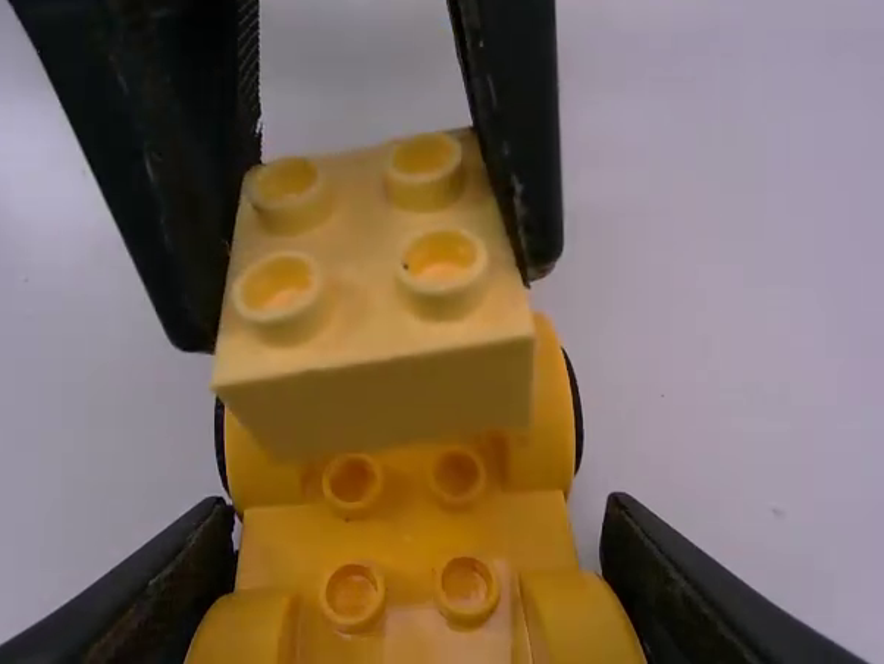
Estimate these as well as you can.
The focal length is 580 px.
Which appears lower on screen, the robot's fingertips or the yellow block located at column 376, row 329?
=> the robot's fingertips
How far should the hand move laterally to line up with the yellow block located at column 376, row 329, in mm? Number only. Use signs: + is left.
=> 4
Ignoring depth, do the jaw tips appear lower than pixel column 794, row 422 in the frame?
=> yes
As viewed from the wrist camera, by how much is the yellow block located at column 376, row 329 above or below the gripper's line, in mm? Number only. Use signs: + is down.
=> -47
